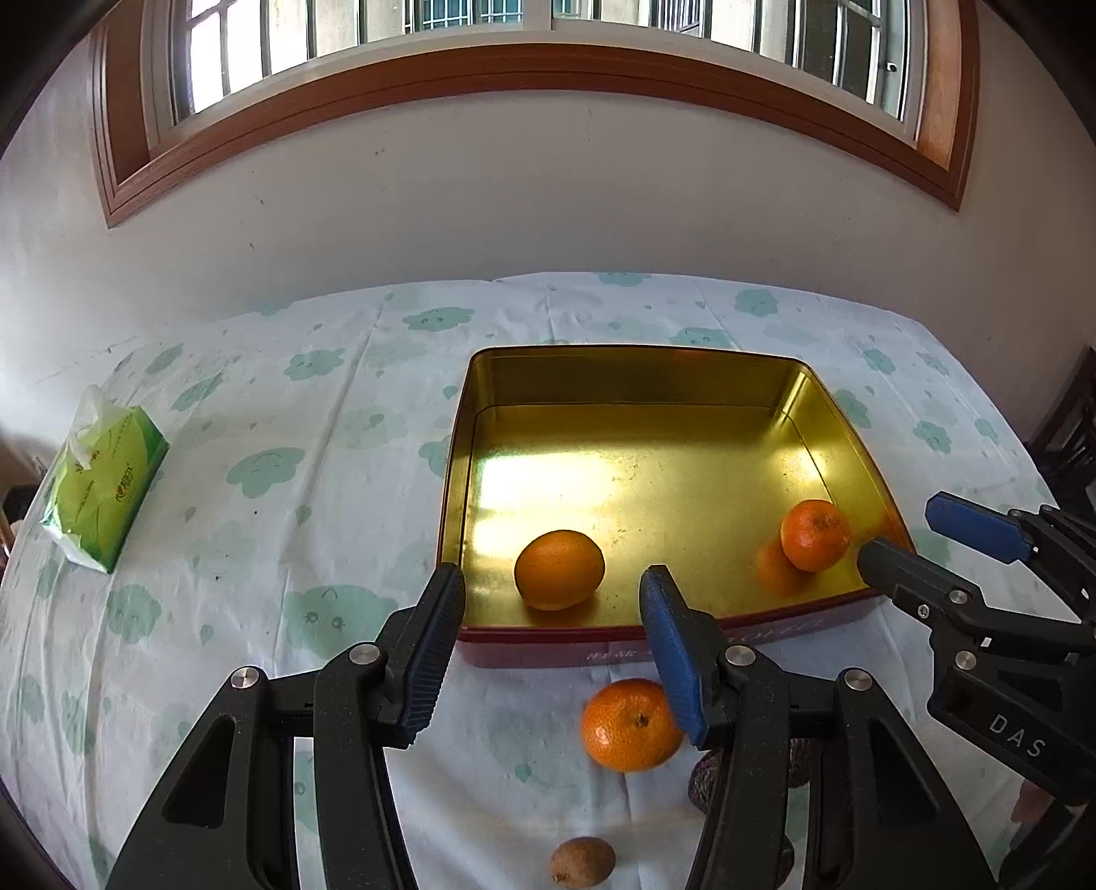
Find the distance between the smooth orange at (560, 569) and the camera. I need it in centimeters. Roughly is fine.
18
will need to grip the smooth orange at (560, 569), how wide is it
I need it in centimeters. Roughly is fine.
4
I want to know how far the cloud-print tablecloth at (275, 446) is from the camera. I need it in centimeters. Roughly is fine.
27
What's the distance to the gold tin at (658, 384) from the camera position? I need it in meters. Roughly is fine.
0.27
